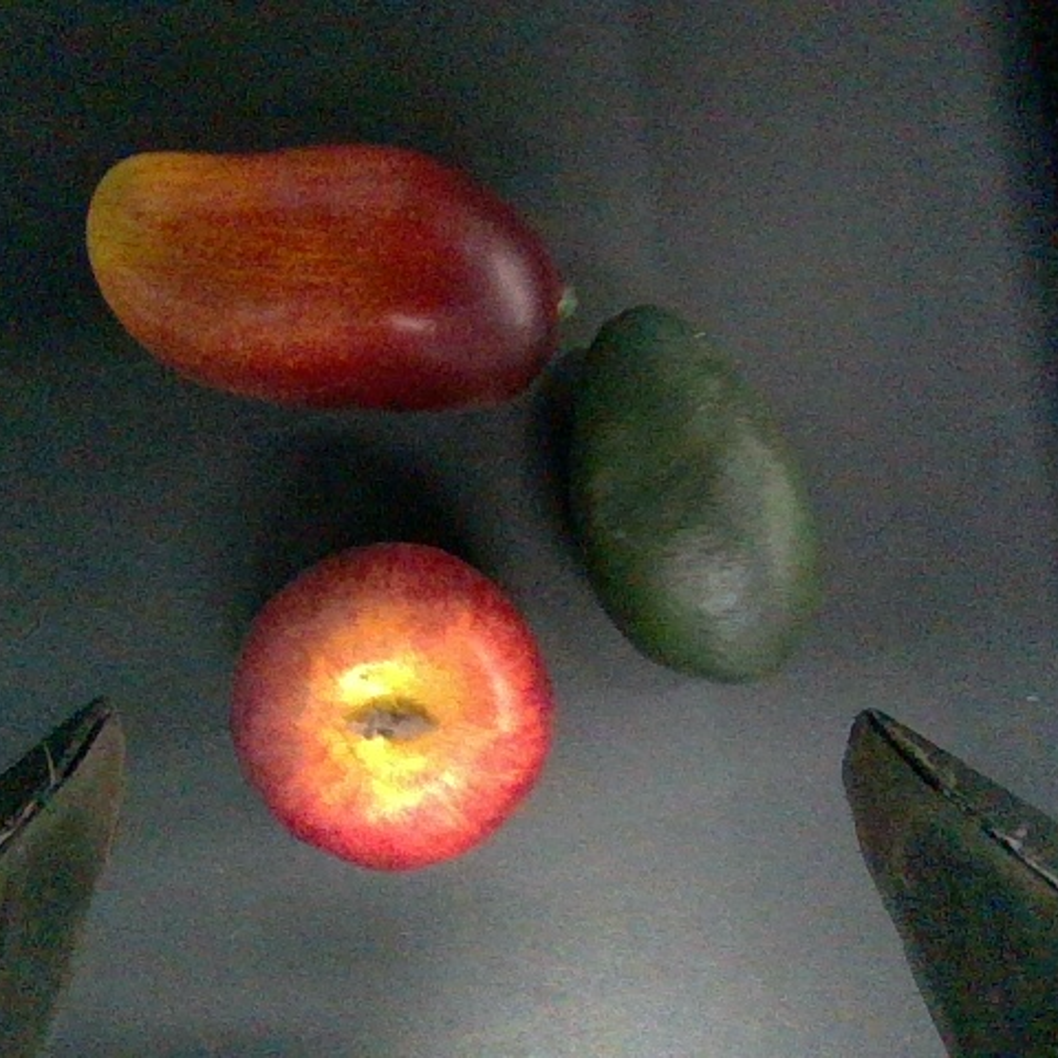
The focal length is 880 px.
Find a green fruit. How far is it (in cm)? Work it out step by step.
Pixel: (691, 492)
Edge pixels: (597, 331), (769, 674)
Apparent size = sqrt((769 - 597)^2 + (674 - 331)^2) = 384 px
Actual size ≈ 9.4 cm
Distance from the camera = focal length * actual size / apparent size = 880 * 9.4 / 384 = 21.5 cm
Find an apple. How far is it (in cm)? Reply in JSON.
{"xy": [393, 706], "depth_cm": 18.4}
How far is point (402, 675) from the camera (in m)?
0.184
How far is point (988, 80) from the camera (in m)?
0.254
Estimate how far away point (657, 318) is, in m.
0.222
